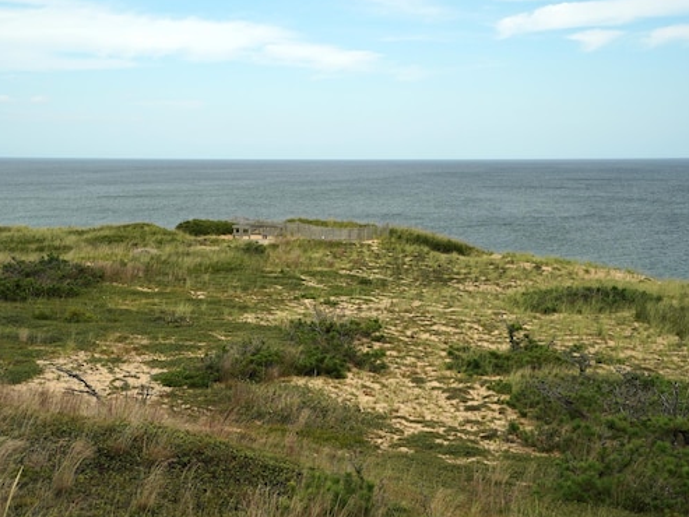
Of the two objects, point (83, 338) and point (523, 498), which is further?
point (83, 338)

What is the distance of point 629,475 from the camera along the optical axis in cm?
730

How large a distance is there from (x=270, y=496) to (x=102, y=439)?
6.00ft

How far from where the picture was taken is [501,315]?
59.9 ft

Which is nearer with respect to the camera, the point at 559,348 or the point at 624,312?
the point at 559,348

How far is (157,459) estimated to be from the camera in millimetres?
6296

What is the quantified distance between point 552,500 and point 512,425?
212 cm

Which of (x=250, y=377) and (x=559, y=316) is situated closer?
(x=250, y=377)

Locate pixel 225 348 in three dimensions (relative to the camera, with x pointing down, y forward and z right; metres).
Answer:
(1.49, 11.91, -1.97)

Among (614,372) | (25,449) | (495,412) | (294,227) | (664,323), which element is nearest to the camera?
(25,449)

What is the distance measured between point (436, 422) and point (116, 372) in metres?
5.04

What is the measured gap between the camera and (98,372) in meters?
11.1

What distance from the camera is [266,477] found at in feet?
20.3

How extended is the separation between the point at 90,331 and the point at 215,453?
8.18m

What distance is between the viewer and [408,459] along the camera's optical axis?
8016 millimetres

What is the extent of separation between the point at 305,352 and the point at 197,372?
82.9 inches

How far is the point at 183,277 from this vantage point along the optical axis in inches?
840

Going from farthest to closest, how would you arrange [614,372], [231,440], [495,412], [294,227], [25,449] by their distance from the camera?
[294,227], [614,372], [495,412], [231,440], [25,449]

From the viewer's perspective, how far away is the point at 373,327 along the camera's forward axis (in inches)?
569

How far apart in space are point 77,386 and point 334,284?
1209cm

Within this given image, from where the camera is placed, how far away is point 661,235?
180 ft

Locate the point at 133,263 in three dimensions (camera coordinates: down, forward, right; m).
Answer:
(0.15, 22.09, -6.49)

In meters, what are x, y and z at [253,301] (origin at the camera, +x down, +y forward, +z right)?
(1.10, 18.53, -2.34)
